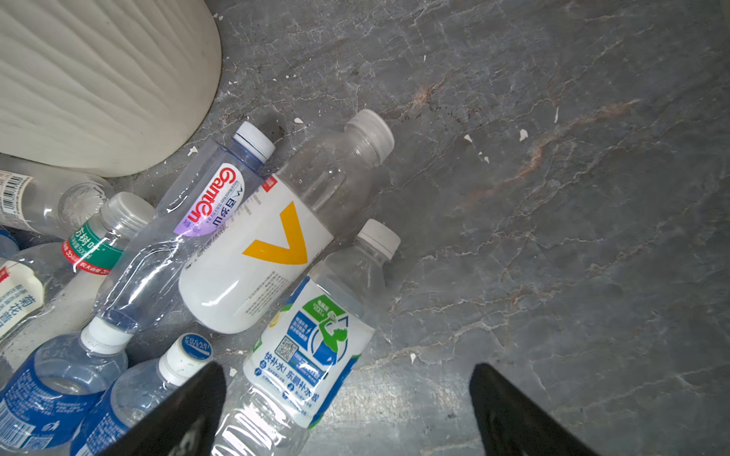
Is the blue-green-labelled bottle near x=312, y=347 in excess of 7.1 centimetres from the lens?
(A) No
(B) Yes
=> B
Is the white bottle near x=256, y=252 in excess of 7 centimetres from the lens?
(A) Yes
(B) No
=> A
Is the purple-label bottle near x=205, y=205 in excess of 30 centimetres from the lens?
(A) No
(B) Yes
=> A
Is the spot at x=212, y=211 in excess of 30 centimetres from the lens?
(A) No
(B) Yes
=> A
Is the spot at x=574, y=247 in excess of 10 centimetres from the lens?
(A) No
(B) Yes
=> B
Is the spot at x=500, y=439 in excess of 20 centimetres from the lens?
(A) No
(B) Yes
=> A
